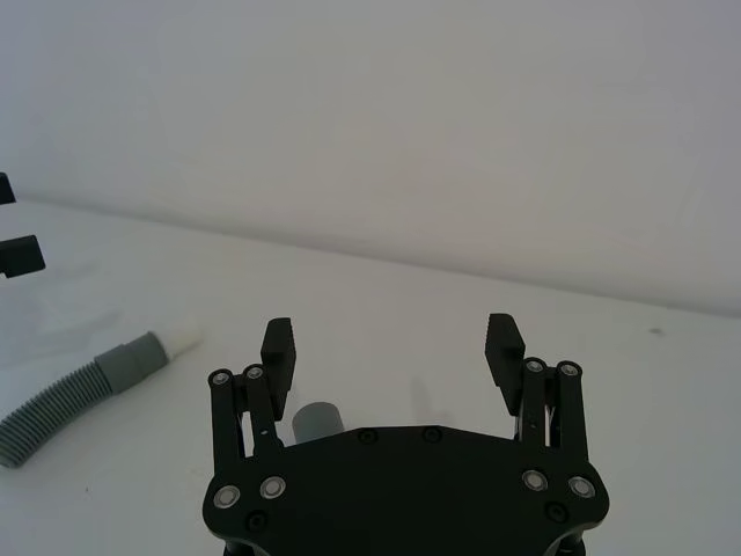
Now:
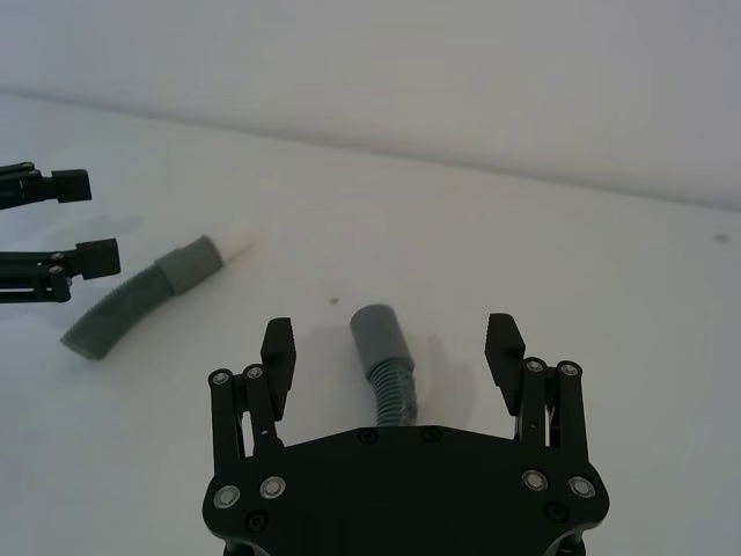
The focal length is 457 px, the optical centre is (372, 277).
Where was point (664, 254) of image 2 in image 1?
[605, 348]
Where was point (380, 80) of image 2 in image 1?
[335, 185]
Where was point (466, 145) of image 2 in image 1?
[417, 244]
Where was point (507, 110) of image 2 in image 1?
[453, 214]
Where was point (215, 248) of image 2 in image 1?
[161, 344]
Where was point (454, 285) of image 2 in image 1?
[402, 382]
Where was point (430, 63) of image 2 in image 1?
[380, 171]
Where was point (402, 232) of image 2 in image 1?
[353, 328]
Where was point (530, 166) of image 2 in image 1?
[478, 264]
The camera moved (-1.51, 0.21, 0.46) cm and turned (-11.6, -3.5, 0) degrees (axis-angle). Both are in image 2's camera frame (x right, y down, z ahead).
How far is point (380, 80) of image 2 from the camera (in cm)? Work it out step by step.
Match in image 1: (335, 185)
Lens distortion: small
With the camera's turn undone = (335, 185) rotated by (11.6, 3.5, 0) degrees = (362, 84)
Disparity in x = 362 - 380 = -18 px
Pixels from centre = 362 - 372 = -10 px
Depth = (focal length × move right - pixels from centre × move ahead) / disparity = (457 × (-1.51) - (-10) × 0.46) / (-18) = (-690.07 - (-4.6)) / (-18) = -685.47 / (-18) = 38.1 cm
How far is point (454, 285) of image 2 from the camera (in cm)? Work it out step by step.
Match in image 1: (402, 382)
Lens distortion: small
With the camera's turn undone = (402, 382) rotated by (11.6, 3.5, 0) degrees = (429, 288)
Disparity in x = 429 - 454 = -25 px
Pixels from centre = 429 - 372 = 57 px
Depth = (focal length × move right - pixels from centre × move ahead) / disparity = (457 × (-1.51) - 57 × 0.46) / (-25) = (-690.07 - 26.22) / (-25) = -716.29 / (-25) = 28.7 cm
